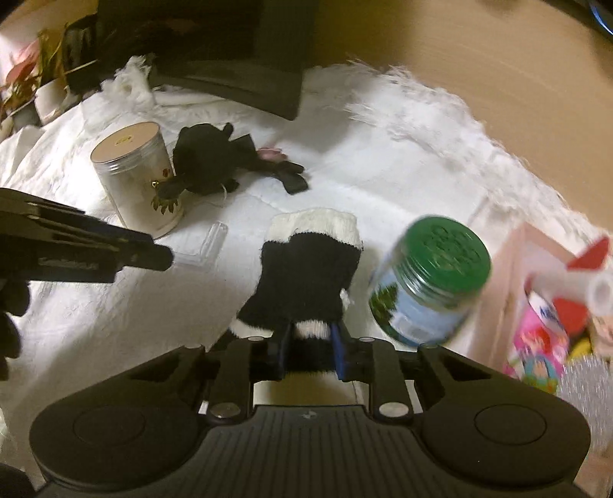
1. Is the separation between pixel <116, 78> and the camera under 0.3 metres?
no
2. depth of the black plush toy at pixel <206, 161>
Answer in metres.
0.27 metres
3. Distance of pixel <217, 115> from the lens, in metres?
0.35 metres
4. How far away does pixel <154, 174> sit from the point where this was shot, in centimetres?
22 centimetres
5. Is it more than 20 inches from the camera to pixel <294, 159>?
no
